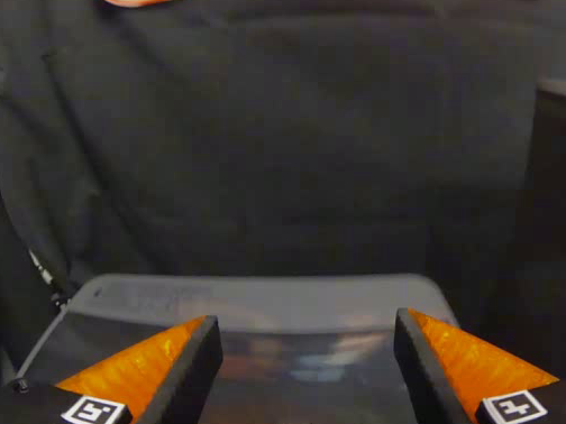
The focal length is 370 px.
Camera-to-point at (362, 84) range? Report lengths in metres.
0.534

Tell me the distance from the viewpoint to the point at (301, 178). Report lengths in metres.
0.630

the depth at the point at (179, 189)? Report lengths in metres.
0.678

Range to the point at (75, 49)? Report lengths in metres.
0.561

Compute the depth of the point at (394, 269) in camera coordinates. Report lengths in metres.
0.705

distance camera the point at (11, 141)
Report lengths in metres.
0.596

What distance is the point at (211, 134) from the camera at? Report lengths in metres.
0.612

